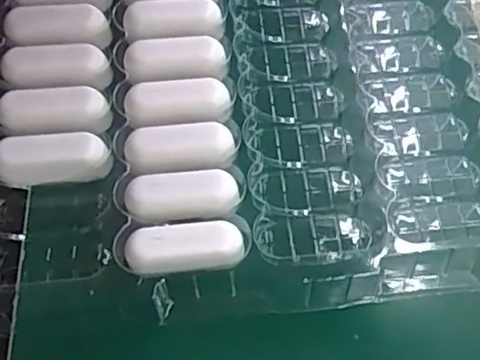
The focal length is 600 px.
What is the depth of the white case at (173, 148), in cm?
35.7
